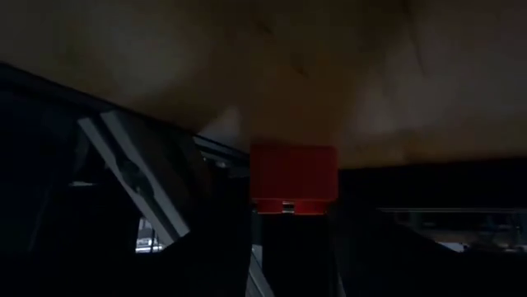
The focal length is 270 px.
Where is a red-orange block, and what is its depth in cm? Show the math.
Location: (294, 175)
Edge pixels: (250, 178), (338, 178)
Size in the image = 338 - 250 = 88 px
Physical size ≈ 3.1 cm
Distance = focal length * physical size / size in the image = 270 * 3.1 / 88 = 9.5 cm
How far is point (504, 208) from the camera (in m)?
0.122
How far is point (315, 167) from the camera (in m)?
0.094
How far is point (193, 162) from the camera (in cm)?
9.0
